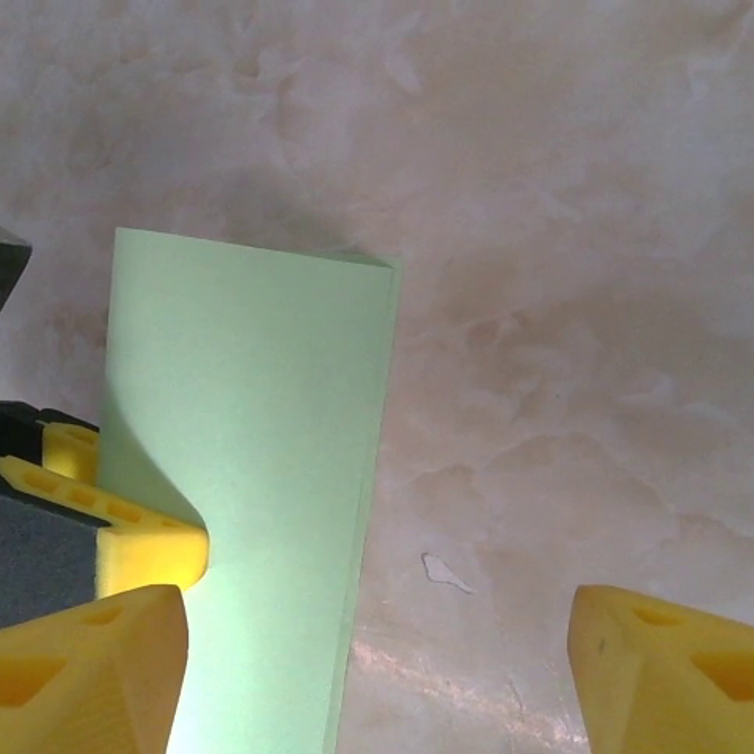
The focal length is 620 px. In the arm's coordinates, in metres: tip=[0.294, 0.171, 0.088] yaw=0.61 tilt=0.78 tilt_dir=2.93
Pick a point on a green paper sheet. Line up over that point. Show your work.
Green paper sheet: at (247, 354)
Going straight down, the gripper lands at: (546, 544)
Gap right in the picture ≈ -0.080 m
Gap up in the picture ≈ 0.052 m
Picture right, in the arm's axes = (cos(yaw), sin(yaw)) = (cos(0.61), sin(0.61)) = (0.820, 0.573)
Picture up, in the arm's axes = (-sin(yaw), cos(yaw)) = (-0.573, 0.820)
Move = gap right * picture right + gap up * picture up = -0.080 * (0.820, 0.573) + 0.052 * (-0.573, 0.820) = (-0.095, -0.003) m
New position = tip + move = (0.294, 0.171) + (-0.095, -0.003) = (0.199, 0.168) m
Distance to move = sqrt((-0.095)^2 + (-0.003)^2) = 0.095 m
Lined up before the move (within 0.02 m)? 0.095 >= 0.02, so no
